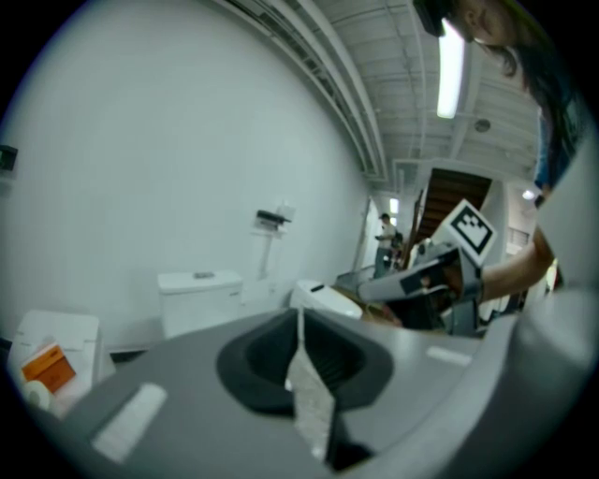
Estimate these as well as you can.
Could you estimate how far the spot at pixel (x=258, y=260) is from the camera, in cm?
108 cm
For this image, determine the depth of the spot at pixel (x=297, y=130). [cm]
108 cm
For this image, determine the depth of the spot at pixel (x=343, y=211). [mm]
2167 mm
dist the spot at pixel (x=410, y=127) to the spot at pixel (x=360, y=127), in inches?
31 in
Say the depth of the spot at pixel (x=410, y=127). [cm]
138 cm
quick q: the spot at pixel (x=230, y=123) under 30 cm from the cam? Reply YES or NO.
NO
